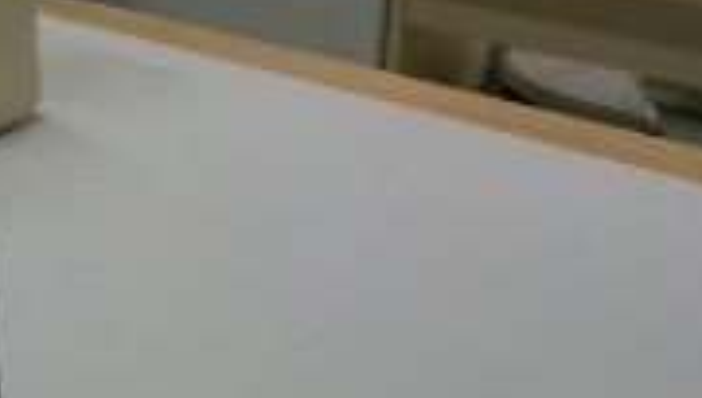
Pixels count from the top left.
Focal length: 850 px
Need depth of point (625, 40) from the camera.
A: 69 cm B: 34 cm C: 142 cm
C
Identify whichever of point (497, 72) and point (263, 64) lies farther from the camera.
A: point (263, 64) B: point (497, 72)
B
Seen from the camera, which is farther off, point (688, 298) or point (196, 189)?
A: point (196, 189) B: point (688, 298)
A
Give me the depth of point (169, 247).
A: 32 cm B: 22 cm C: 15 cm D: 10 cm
A
